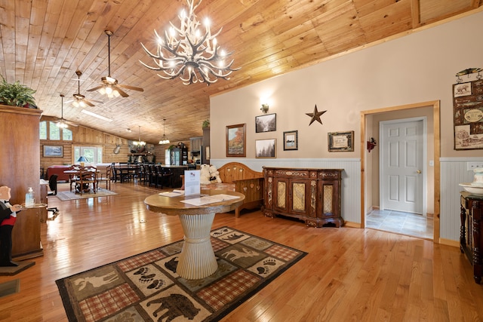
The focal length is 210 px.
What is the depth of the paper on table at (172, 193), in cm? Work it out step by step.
Opposite edges: (159, 194), (183, 193)
Physical size ~ 26.8 cm
Size in the image = sqrt((183 - 159)**2 + (194 - 193)**2) = 24 px
Distance = focal length * physical size / size in the image = 210 * 26.8 / 24 = 234.5 cm
